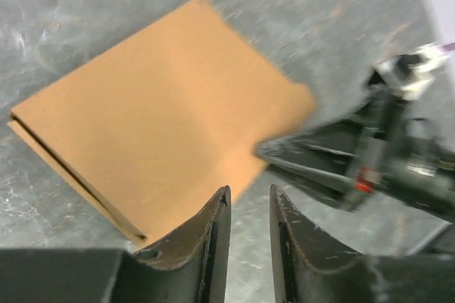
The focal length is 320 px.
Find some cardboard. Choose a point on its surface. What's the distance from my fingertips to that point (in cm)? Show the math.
Where the fingertips would meet: at (248, 194), depth ≈ 14.9 cm
Cardboard: at (156, 125), depth ≈ 26.7 cm
Ahead = object depth - fingertip depth = 26.7 - 14.9 = 11.8 cm
Right of the fingertips ≈ -7.9 cm
Down from the fingertips ≈ -4.2 cm
Straight-line distance = sqrt(ahead^2 + right^2 + down^2) = sqrt(11.8^2 + (-7.9)^2 + (-4.2)^2) = 14.8 cm
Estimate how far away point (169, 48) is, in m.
0.29
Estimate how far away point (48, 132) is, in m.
0.23
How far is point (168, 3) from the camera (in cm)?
32.9
